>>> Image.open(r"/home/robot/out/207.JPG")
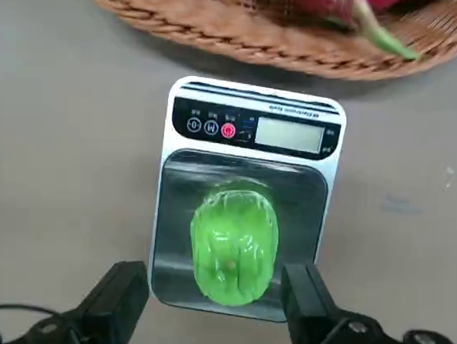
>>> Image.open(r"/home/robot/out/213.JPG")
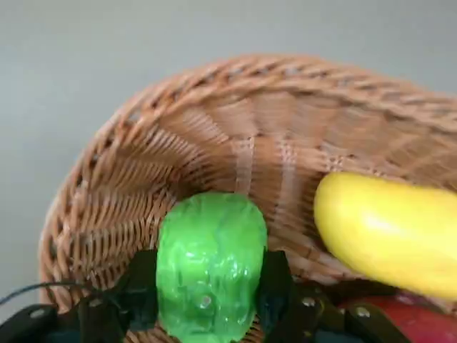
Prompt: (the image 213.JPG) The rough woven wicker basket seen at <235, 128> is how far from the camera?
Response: 17.9 centimeters.

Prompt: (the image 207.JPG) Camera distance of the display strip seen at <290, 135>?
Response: 25.6 centimeters.

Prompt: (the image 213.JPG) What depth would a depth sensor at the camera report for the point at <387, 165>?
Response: 18.3 centimeters.

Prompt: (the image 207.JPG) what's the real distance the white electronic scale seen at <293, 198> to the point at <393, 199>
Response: 10.0 centimeters.

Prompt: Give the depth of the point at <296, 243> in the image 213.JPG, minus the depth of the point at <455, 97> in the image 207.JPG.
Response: -6.4 centimeters.

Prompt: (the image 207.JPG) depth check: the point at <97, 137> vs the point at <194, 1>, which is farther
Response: The point at <97, 137>.

